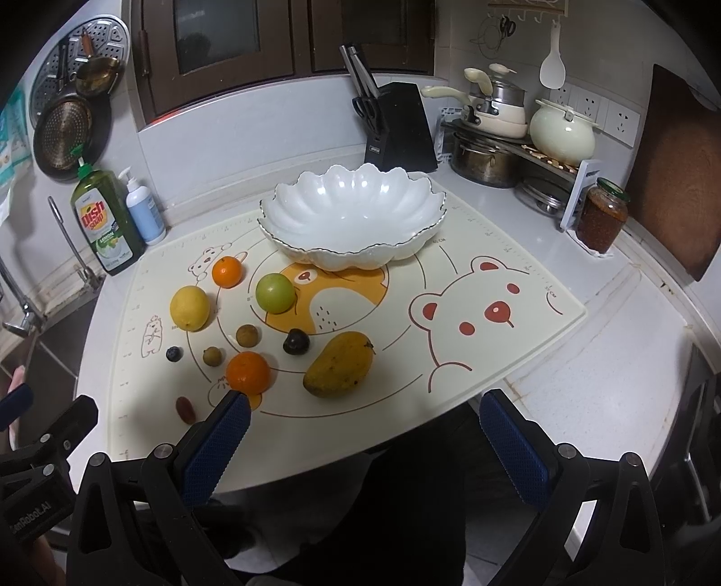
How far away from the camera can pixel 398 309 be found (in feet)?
1.099

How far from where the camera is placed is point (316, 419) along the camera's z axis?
0.812 feet

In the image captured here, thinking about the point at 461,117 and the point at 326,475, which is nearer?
the point at 326,475

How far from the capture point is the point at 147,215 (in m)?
0.421

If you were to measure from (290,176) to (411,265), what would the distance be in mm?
399

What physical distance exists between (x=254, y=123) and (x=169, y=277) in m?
0.368

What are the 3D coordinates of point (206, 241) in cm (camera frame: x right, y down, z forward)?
(-30.0, -13.1, 45.6)

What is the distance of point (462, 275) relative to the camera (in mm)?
375

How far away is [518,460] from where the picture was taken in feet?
0.229

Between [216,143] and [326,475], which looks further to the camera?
[216,143]

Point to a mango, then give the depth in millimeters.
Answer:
(339,363), 250 millimeters

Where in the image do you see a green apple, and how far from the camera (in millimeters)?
(275, 292), 311 millimeters

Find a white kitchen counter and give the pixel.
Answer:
(609, 361)

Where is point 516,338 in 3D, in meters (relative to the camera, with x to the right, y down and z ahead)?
(0.185, 0.034, 0.300)

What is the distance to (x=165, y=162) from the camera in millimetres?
420

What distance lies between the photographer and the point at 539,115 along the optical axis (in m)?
0.397

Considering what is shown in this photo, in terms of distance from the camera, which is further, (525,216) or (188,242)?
(525,216)

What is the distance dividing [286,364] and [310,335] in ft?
0.149

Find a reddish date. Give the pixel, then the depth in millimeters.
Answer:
(185,409), 233 millimeters

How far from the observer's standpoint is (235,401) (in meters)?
0.096

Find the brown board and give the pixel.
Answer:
(676, 180)

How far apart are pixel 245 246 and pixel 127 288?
0.259m

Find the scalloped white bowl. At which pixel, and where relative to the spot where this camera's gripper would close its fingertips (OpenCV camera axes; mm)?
(352, 212), offset (-23, -210, 345)
